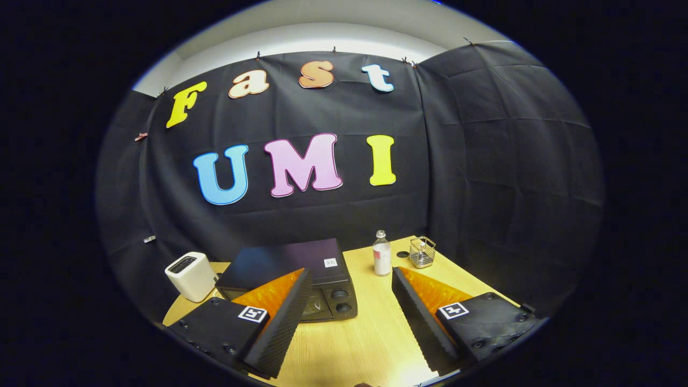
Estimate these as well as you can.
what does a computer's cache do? It keeps frequently used data close at hand so it can be read faster.
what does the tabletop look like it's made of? It looks like light-coloured wood or a wood-effect laminate.
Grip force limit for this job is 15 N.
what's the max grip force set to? 15 N
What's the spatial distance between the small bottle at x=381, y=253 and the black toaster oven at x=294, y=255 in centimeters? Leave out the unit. 30.3
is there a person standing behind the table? No, there's only a dark curtain with letters on it behind the table.
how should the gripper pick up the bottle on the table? Close gently around the middle of its body and keep it upright so it doesn't tip or spill.
